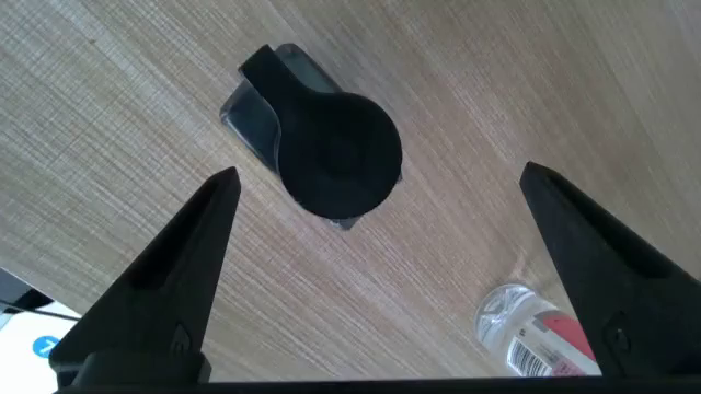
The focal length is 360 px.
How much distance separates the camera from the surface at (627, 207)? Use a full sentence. The surface at (627, 207) has a depth from the camera of 29.8 centimetres.
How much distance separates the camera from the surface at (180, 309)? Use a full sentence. The surface at (180, 309) has a depth from the camera of 7.8 centimetres.
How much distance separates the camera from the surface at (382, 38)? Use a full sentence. The surface at (382, 38) has a depth from the camera of 21.9 centimetres.
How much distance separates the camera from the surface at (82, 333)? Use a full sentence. The surface at (82, 333) has a depth from the camera of 6.5 centimetres.
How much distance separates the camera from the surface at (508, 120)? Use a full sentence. The surface at (508, 120) has a depth from the camera of 25.3 centimetres.
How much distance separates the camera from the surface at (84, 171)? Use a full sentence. The surface at (84, 171) has a depth from the camera of 19.4 centimetres.
